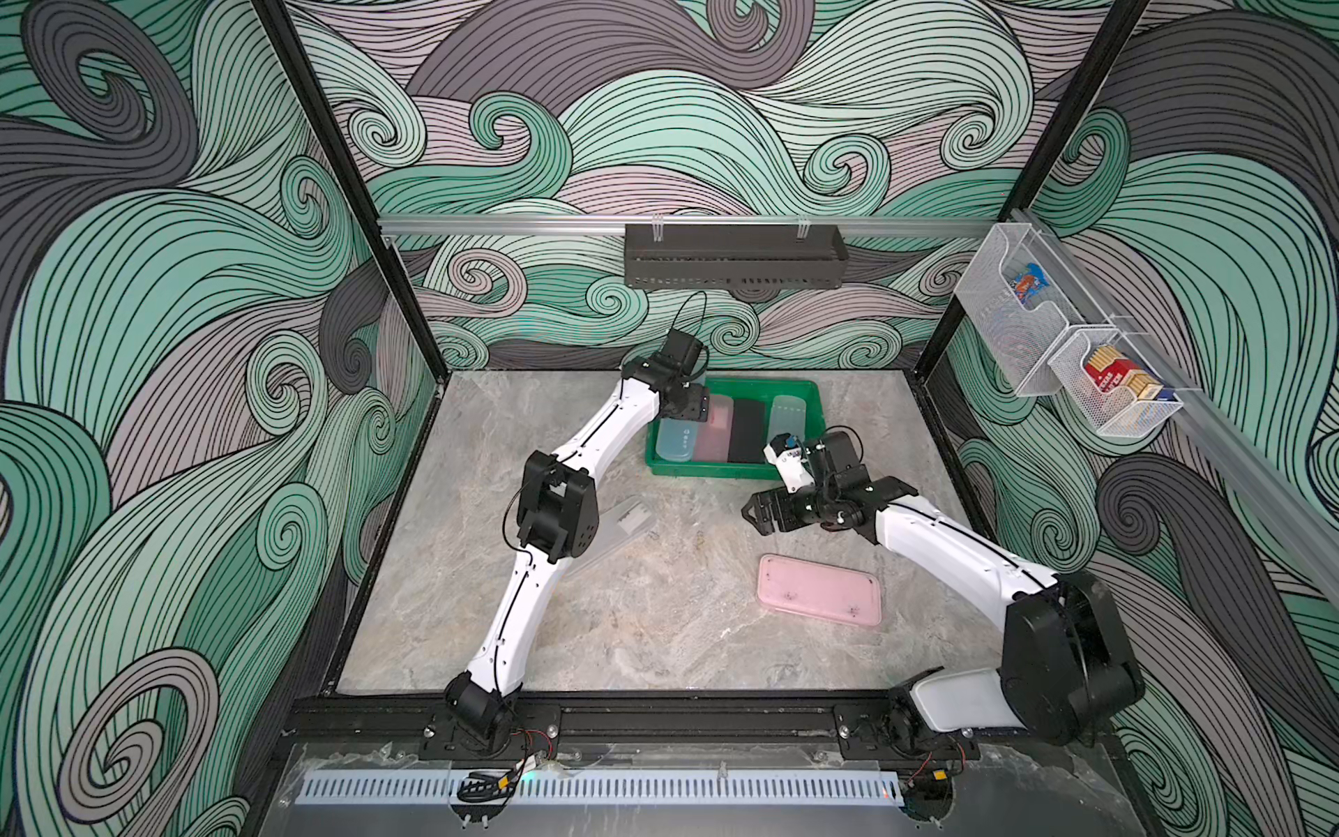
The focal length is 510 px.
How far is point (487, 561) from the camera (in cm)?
93.0
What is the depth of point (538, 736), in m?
0.738
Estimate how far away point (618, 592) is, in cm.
89.0
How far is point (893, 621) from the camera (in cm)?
85.4
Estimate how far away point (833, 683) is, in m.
0.799
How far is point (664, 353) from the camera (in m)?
0.816
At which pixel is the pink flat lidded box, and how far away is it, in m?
(848, 596), 0.855 m
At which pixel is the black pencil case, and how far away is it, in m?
(747, 430), 1.106 m
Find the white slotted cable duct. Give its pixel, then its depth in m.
(855, 787), 0.711 m
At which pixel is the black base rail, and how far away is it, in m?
(551, 731), 0.743 m
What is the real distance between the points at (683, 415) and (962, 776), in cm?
66.8
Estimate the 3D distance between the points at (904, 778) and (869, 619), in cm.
21.2
